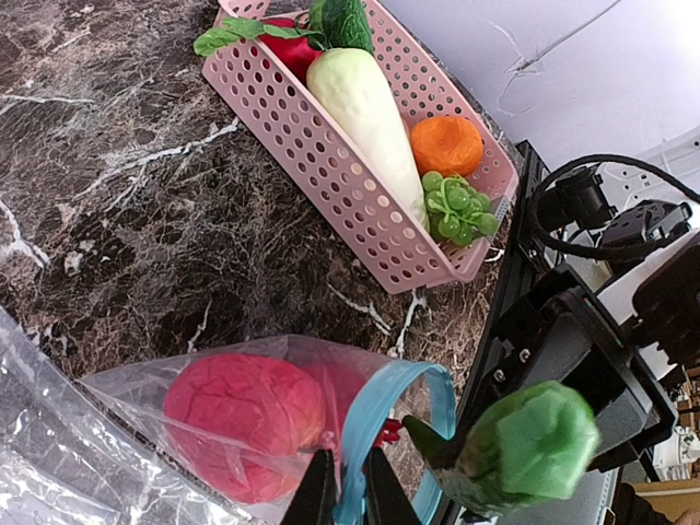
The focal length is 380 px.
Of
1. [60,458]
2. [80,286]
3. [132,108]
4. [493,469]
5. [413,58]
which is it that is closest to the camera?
[493,469]

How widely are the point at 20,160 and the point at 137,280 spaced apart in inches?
5.05

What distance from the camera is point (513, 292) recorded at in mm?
450

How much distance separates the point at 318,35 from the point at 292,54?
0.125ft

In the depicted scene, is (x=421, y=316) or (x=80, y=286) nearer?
(x=80, y=286)

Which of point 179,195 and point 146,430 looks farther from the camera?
point 179,195

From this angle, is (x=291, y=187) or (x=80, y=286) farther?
(x=291, y=187)

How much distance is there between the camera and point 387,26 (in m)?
0.359

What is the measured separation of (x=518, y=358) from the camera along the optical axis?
153mm

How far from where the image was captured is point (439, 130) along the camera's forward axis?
0.360m

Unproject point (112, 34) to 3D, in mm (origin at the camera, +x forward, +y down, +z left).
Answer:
(254, -209, 208)

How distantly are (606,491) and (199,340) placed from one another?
0.729 metres

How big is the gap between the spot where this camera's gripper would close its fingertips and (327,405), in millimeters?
43

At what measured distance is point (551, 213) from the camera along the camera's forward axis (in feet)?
1.630

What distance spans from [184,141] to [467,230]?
241 mm

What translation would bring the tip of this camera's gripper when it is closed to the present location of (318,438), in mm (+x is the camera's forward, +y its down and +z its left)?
(37, 10, 10)

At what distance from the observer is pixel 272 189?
0.984 feet

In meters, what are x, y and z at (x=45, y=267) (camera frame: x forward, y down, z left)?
(0.187, 0.002, 0.187)

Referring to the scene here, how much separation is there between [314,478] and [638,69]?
0.770 m

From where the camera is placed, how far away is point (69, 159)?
21.2cm

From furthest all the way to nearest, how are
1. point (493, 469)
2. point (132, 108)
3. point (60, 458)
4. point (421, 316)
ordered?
point (421, 316)
point (132, 108)
point (60, 458)
point (493, 469)

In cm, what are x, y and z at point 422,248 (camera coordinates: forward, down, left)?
(27.0, -1.1, -6.0)

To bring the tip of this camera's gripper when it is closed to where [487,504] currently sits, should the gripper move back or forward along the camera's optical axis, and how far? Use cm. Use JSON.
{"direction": "back", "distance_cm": 2.0}

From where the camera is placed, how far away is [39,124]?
203 millimetres

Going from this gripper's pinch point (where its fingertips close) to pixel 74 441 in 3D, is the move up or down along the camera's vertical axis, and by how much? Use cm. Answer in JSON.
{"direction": "down", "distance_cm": 5.1}

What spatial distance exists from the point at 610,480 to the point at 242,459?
0.743 metres

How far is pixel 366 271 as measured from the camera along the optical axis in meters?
0.327
